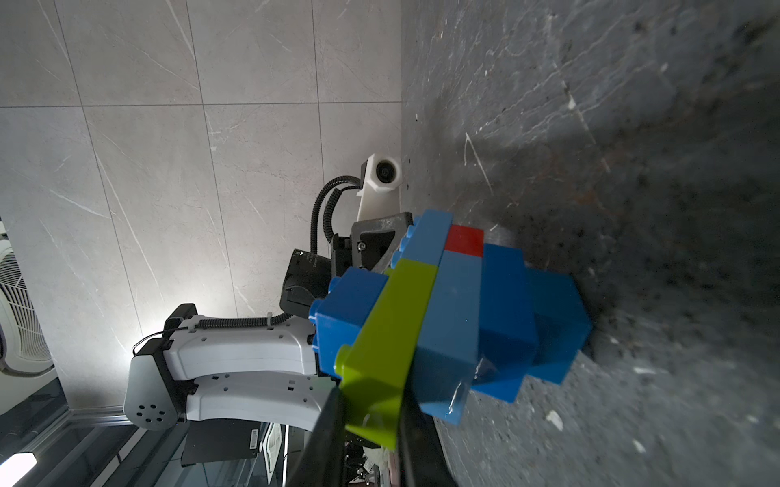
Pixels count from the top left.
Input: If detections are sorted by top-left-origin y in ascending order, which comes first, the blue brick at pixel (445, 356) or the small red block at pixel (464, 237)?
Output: the small red block
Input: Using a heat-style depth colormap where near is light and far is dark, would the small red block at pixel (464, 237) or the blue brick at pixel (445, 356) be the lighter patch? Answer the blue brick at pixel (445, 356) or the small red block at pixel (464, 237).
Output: the blue brick
